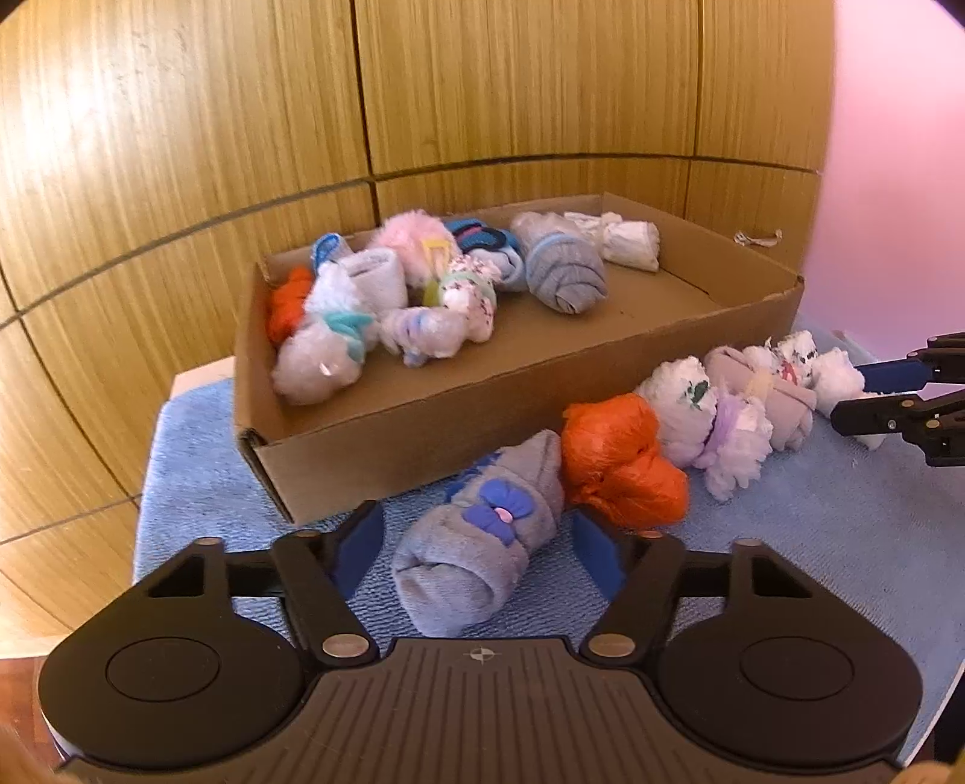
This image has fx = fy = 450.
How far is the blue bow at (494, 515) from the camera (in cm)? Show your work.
Real size ~ 1.7 cm
Opposite edges: (484, 531), (515, 486)
Size in pixels = sqrt((515 - 484)**2 + (531 - 486)**2) = 55 px
Depth = focal length * real size / size in pixels = 450 * 1.7 / 55 = 13.9 cm
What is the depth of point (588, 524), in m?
0.118
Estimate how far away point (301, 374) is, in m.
0.211
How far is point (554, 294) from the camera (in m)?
0.263
